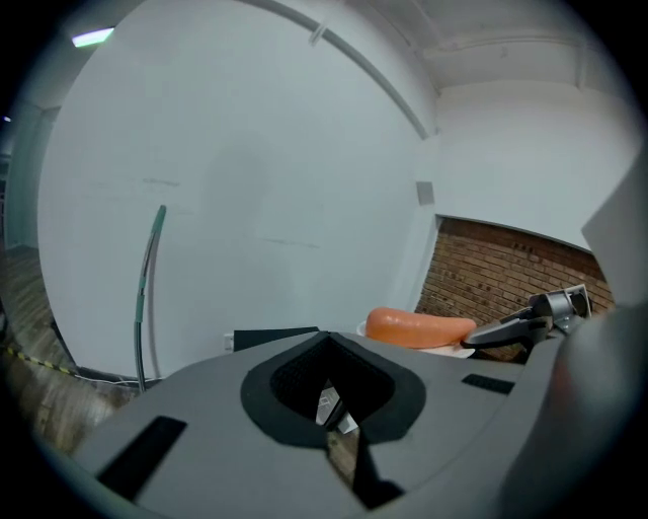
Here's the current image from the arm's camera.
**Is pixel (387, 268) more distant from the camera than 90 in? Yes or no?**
no

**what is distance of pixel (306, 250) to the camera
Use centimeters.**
71.9 cm

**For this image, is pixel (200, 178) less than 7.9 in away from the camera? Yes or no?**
no

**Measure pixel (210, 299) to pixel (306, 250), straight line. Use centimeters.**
46.8 cm

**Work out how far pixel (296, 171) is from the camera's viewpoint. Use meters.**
0.590 m

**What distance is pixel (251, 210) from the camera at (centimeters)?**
53.8 cm

